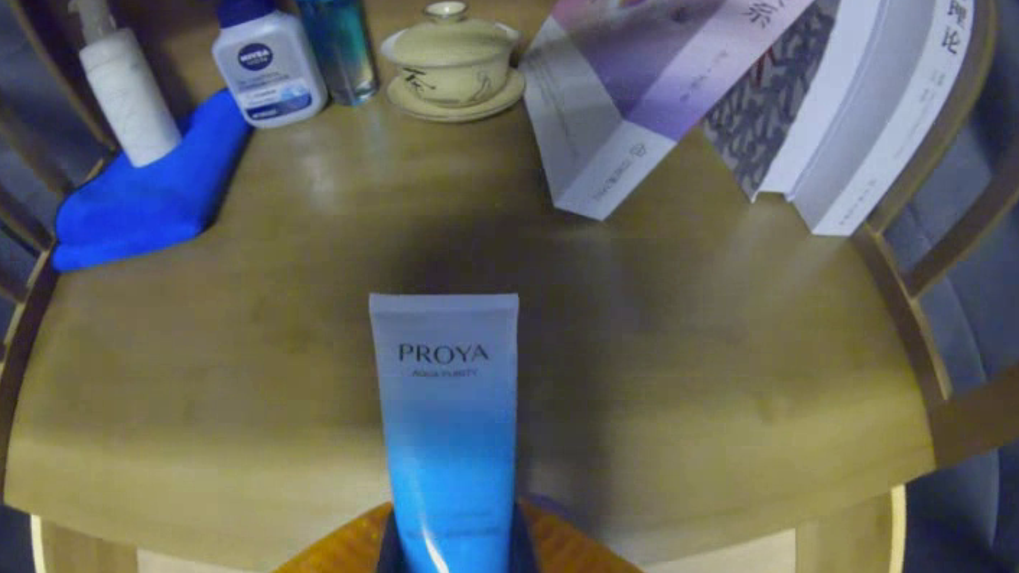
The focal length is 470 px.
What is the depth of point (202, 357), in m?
0.200
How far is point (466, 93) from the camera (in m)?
0.237
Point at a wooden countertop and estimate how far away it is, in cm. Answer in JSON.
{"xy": [709, 377], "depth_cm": 17.4}
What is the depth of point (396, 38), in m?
0.230
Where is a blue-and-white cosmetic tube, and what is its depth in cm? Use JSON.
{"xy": [446, 449], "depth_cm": 10.7}
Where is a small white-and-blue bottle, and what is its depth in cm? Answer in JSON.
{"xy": [266, 67], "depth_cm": 23.0}
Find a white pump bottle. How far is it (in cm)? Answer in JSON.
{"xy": [124, 81], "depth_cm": 20.5}
